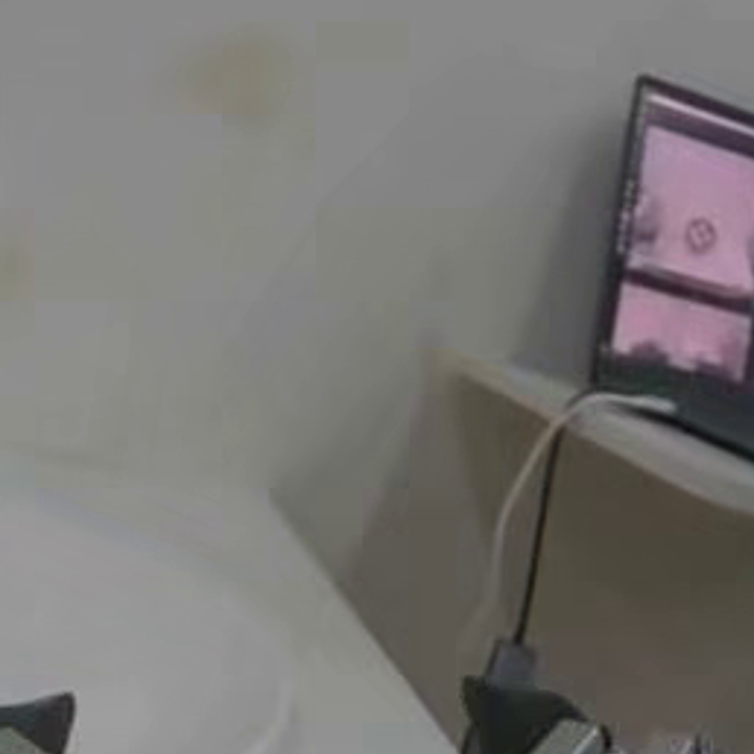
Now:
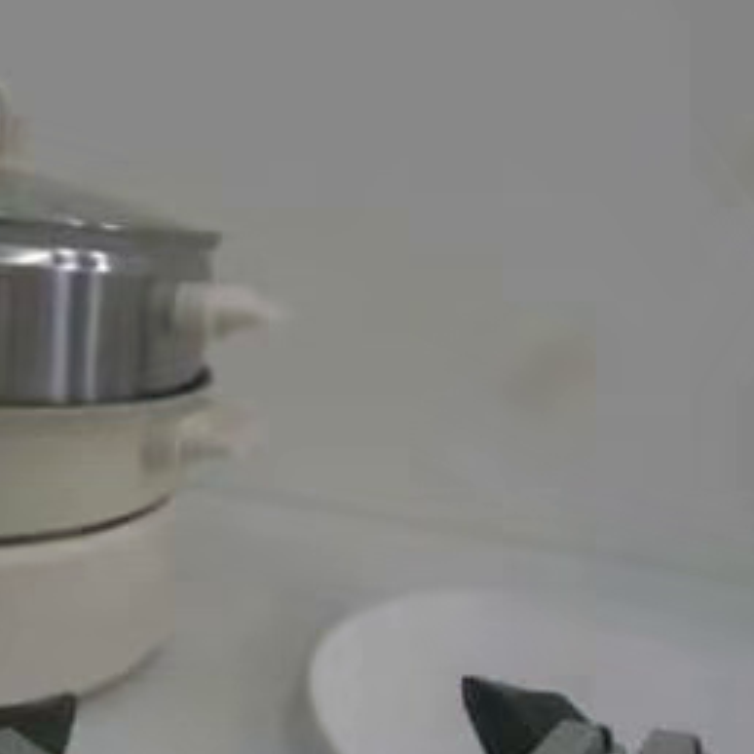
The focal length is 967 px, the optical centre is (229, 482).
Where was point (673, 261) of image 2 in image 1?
[111, 162]
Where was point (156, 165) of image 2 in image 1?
out of view
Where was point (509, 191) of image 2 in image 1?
out of view
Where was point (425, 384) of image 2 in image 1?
out of view
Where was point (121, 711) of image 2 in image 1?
out of view
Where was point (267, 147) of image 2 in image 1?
out of view
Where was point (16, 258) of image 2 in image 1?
out of view
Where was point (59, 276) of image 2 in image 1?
out of view
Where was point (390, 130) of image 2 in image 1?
out of view
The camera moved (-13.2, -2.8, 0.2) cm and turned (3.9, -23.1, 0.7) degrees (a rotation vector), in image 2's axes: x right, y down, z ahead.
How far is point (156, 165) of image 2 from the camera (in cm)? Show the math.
Match in image 1: out of view, so can't triangulate
Depth ~ 78.5 cm
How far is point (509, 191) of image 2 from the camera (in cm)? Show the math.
Match in image 1: out of view, so can't triangulate
Depth ~ 74.3 cm
